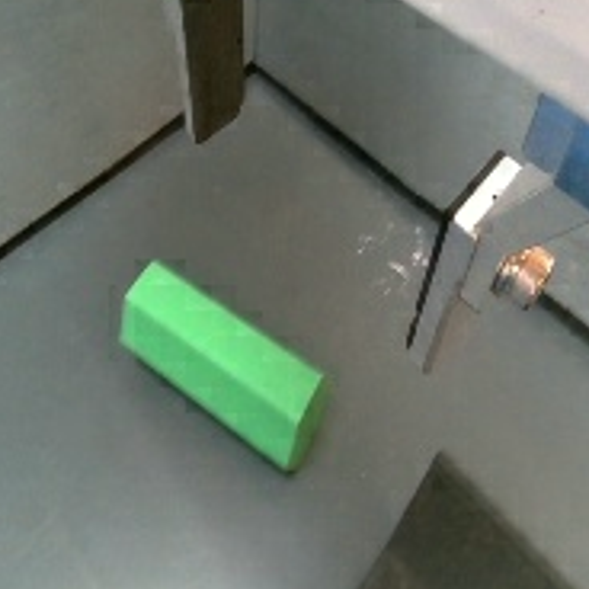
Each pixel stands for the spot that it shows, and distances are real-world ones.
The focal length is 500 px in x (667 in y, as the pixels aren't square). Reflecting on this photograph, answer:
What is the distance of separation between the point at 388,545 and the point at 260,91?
27.0cm

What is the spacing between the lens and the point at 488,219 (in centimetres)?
10.6

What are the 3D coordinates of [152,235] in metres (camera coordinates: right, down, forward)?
(-0.090, -0.028, 0.315)

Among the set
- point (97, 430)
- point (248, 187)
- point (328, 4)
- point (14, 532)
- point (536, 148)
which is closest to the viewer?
point (536, 148)

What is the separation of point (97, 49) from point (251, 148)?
0.11 meters

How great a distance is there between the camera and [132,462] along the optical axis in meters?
0.24

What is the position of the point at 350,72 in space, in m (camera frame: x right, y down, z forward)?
(0.039, -0.116, 0.352)

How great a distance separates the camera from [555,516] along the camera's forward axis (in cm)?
23.6

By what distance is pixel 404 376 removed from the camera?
27.1cm

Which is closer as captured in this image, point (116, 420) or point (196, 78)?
point (196, 78)

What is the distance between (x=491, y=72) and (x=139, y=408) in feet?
0.82

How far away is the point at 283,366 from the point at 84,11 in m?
0.23

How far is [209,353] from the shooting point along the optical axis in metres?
0.23

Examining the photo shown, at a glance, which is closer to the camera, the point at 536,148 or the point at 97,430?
the point at 536,148

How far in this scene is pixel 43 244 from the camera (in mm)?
309

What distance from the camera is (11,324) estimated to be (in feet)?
0.92

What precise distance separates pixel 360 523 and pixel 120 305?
0.532 feet

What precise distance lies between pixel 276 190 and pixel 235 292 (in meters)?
0.07

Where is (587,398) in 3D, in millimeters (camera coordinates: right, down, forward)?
(155, 41, 267)

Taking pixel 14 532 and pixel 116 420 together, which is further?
pixel 116 420

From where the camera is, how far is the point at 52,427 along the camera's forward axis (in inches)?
9.87

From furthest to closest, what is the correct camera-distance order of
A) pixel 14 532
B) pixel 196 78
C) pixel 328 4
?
pixel 328 4 → pixel 14 532 → pixel 196 78

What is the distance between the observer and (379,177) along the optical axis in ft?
1.13
